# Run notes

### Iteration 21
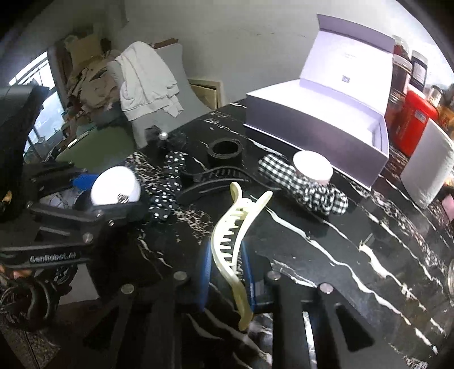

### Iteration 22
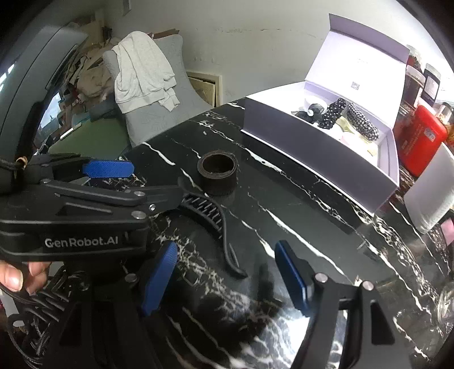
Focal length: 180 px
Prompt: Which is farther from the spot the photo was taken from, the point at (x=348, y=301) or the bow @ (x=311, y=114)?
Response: The bow @ (x=311, y=114)

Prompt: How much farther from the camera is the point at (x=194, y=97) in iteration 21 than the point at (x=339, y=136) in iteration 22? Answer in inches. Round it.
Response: 24 inches

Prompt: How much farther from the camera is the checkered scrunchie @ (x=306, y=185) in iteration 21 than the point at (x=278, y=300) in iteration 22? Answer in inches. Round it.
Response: 1 inch

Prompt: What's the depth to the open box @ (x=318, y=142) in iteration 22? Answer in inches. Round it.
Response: ~7 inches

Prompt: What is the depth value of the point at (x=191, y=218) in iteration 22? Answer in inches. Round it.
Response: ~6 inches

